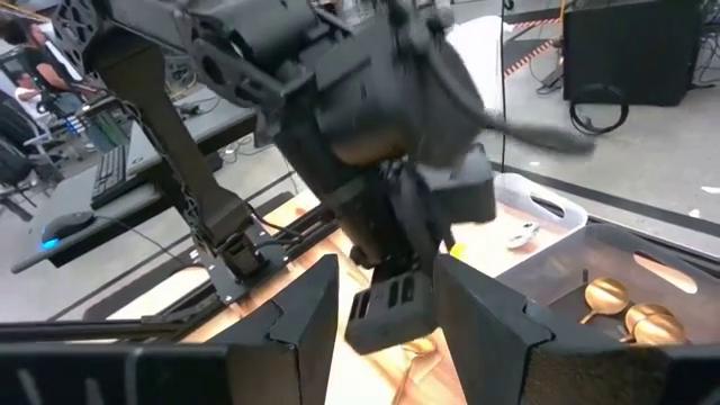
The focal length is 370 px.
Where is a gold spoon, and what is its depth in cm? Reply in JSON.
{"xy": [605, 291], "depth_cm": 38.3}
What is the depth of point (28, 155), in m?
3.417
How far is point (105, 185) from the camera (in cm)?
99.5
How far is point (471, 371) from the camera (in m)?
0.082
